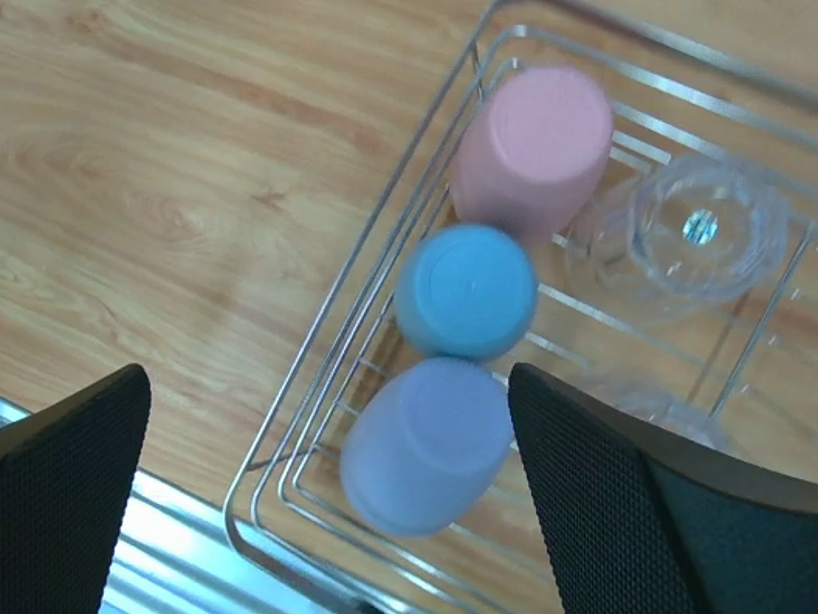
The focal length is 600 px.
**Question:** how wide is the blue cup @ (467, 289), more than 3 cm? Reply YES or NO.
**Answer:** YES.

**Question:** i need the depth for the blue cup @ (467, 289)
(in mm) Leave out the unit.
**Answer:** 256

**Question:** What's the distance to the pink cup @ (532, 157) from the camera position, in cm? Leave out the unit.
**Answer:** 25.4

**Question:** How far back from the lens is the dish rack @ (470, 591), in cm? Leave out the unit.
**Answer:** 37.0

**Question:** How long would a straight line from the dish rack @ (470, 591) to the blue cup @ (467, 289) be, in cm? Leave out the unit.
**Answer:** 22.1

